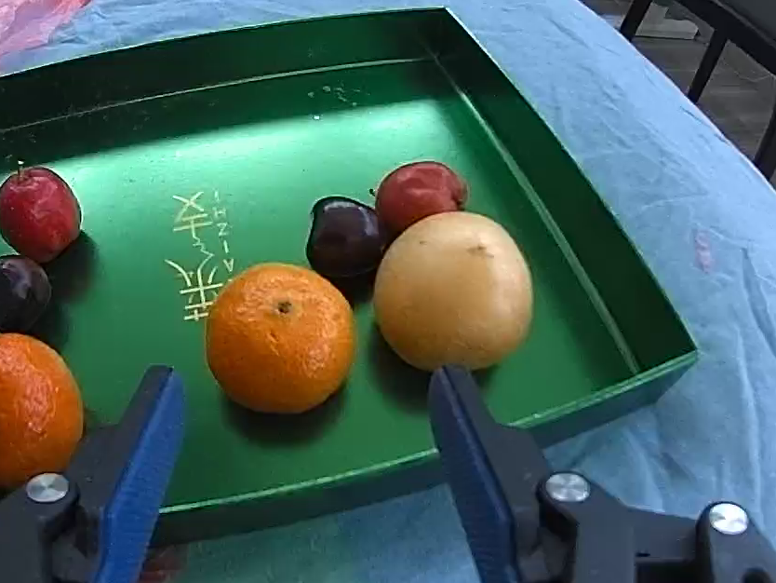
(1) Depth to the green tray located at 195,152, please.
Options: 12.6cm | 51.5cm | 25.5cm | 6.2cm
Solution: 25.5cm
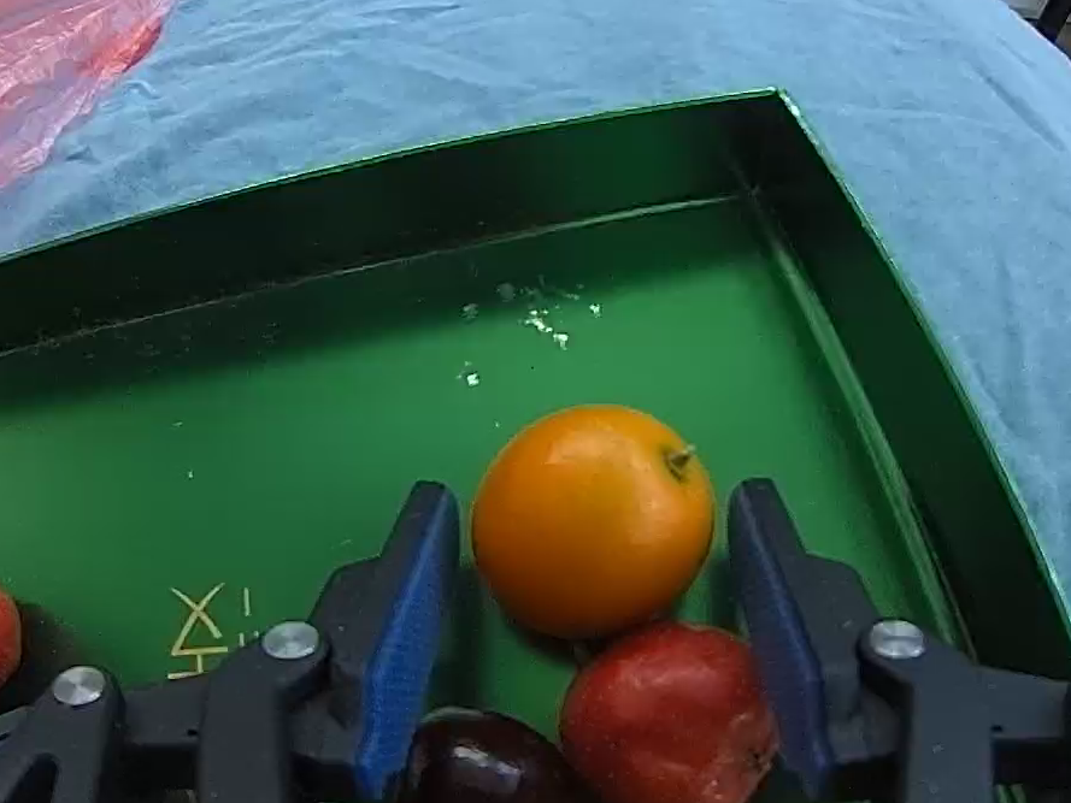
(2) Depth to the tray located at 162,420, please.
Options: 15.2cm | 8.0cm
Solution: 15.2cm
